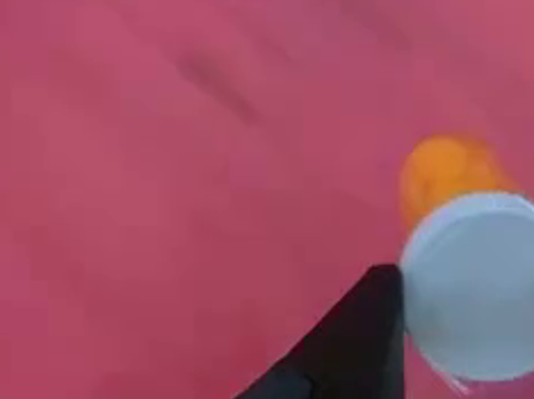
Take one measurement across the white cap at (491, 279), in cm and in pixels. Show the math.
Physical size ≈ 2.7 cm
Opposite edges: (491, 192), (491, 379)
Apparent size = 379 - 192 = 187 px
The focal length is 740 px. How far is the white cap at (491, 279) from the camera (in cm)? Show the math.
Depth = focal length * physical size / apparent size = 740 * 2.7 / 187 = 10.7 cm
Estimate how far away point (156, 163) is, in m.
0.23
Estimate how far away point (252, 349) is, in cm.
24.1
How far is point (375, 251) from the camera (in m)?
0.24
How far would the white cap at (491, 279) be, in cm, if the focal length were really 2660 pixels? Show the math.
Depth = focal length * physical size / apparent size = 2660 * 2.7 / 187 = 38.4 cm
